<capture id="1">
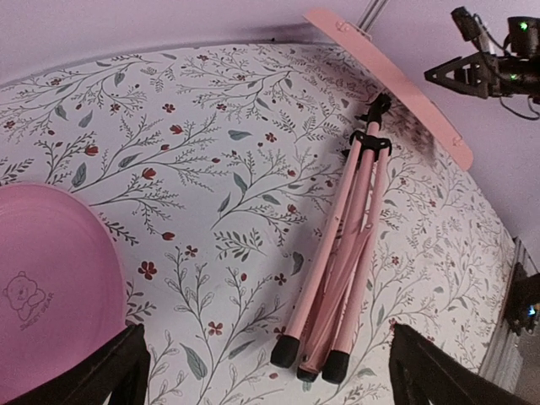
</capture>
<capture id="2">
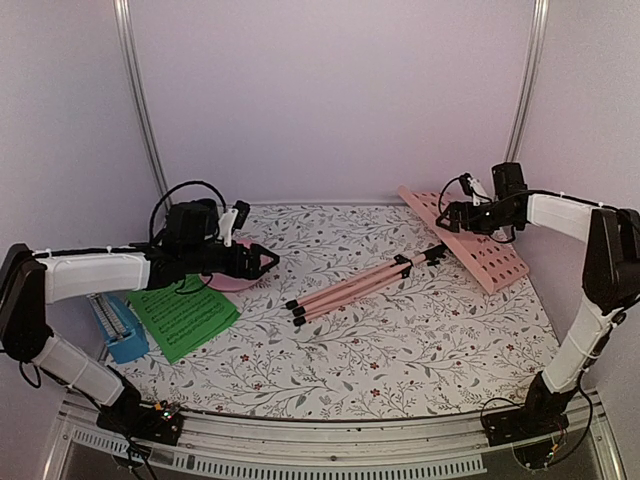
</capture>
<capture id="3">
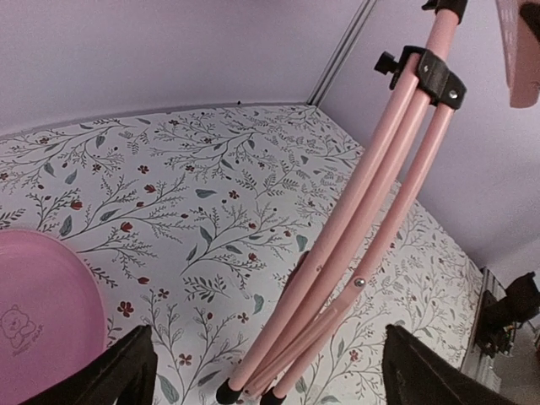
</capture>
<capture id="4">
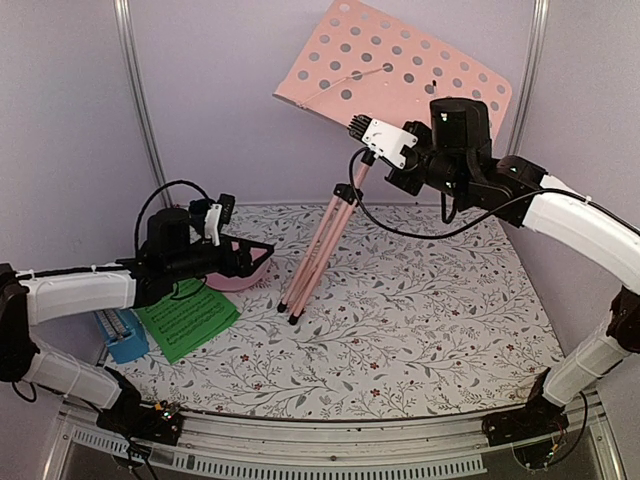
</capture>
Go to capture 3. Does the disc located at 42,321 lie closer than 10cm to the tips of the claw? no
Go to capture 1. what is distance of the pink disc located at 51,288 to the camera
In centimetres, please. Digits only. 18.9
